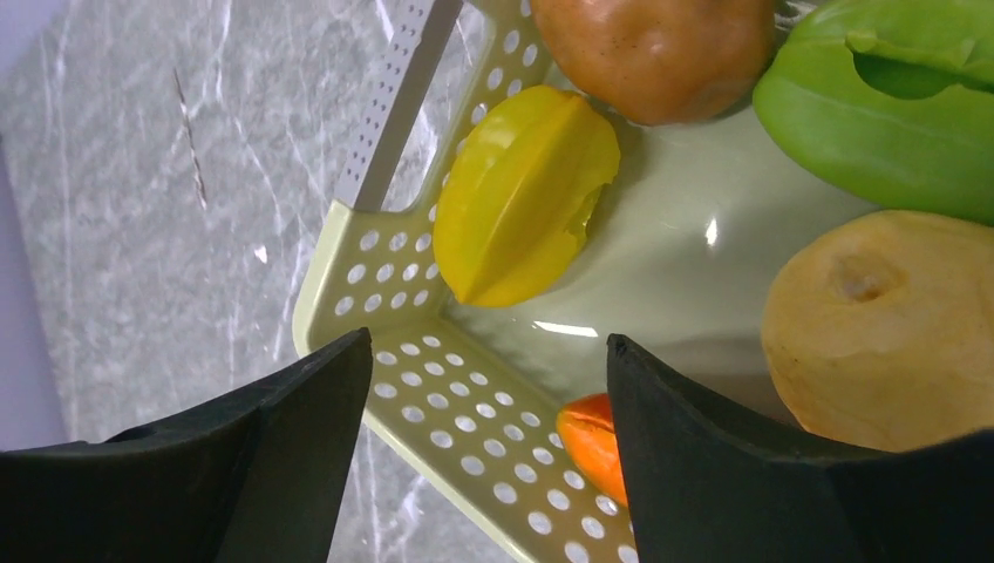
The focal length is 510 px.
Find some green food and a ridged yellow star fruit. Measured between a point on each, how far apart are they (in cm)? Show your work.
Green food: pixel (875, 93), depth ≈ 13.5 cm
Ridged yellow star fruit: pixel (539, 157), depth ≈ 17.6 cm
Difference across the image ≈ 8.8 cm
Depth difference = 17.6 − 13.5 = 4.1 cm
Distance = √(difference across the image² + depth difference²) = √(8.8² + 4.1²) = 9.7 cm
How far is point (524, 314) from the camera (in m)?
0.240
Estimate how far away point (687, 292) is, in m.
0.206
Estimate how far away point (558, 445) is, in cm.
20.9
